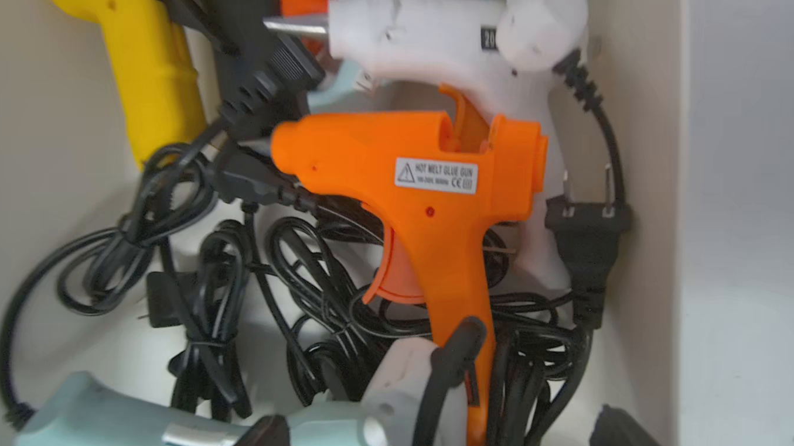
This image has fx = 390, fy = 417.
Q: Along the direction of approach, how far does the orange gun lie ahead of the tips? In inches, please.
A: The gripper's remaining advance to be level with the orange gun is 2.2 inches.
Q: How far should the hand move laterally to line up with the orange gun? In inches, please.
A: Laterally, the orange gun lies away from the gripper tips by 0.3 inches left.
